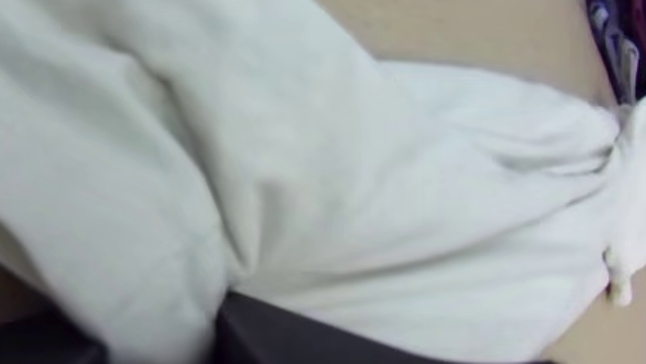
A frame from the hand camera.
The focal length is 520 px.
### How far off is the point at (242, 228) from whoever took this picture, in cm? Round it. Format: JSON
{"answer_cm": 12}

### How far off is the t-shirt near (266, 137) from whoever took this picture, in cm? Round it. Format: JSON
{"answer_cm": 13}

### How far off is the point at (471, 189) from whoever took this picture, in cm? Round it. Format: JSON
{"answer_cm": 20}

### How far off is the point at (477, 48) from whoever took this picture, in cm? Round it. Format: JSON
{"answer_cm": 28}

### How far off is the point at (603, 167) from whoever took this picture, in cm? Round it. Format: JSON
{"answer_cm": 32}

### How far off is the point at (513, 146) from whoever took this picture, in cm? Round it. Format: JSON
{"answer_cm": 25}

